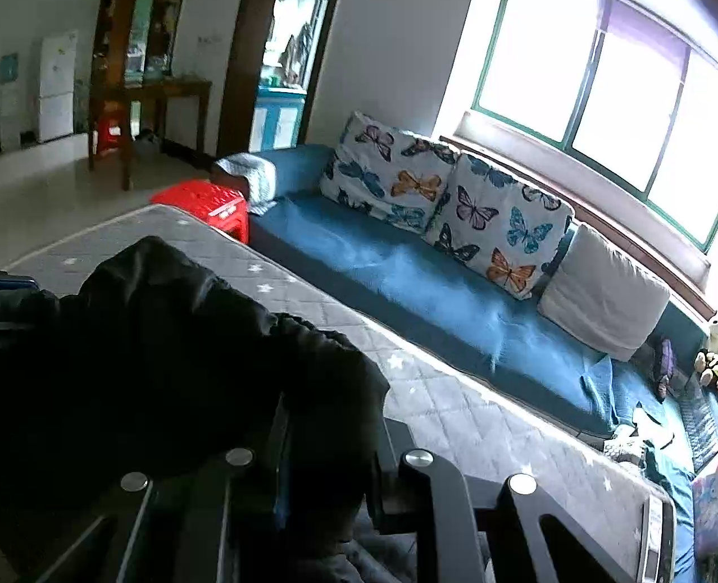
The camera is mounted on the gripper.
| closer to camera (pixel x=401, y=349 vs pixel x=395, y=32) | pixel x=401, y=349 |
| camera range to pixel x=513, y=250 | 1.53 metres |
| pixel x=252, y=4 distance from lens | 1.86 metres |
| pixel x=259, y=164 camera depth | 1.39 metres |
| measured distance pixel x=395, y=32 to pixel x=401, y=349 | 1.97 metres |
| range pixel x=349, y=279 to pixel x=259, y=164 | 0.67 metres |
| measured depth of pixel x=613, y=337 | 1.34 metres |
